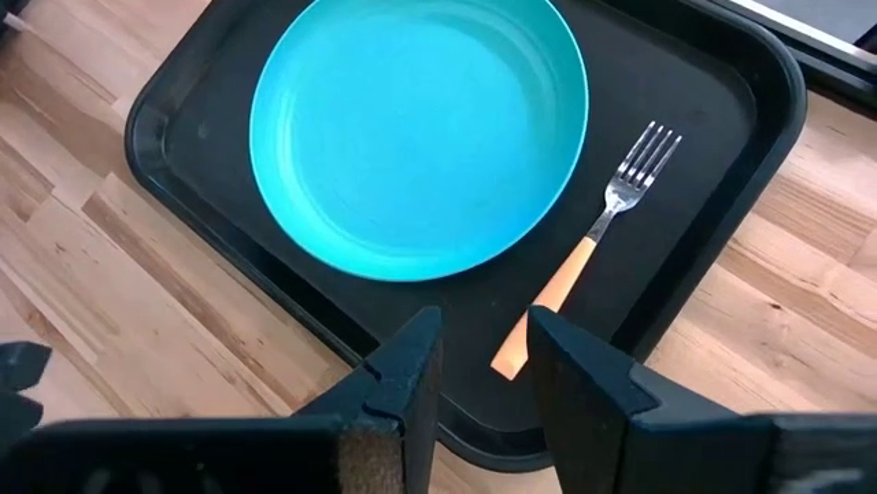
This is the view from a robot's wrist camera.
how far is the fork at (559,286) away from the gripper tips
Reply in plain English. 20cm in a straight line.
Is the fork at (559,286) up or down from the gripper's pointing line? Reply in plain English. The gripper should go down.
